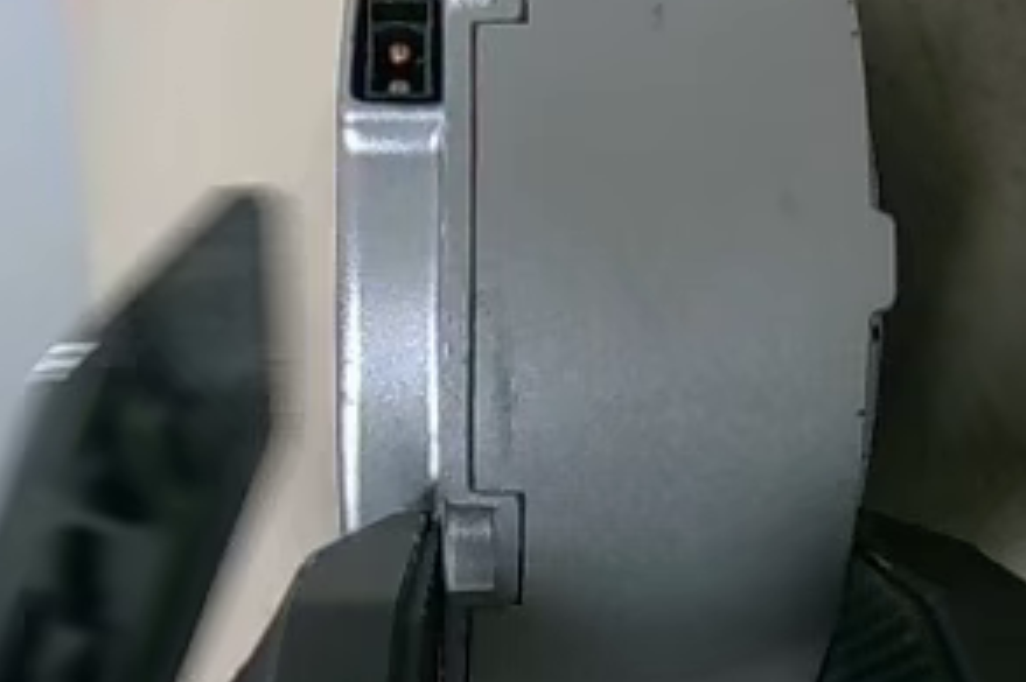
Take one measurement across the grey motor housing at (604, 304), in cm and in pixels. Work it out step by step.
Real span ≈ 3.6 cm
Opposite edges: (337, 304), (887, 304)
Span in the image = 887 - 337 = 550 px
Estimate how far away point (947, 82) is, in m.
0.110
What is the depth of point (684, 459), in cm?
8.3
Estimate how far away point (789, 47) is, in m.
0.085
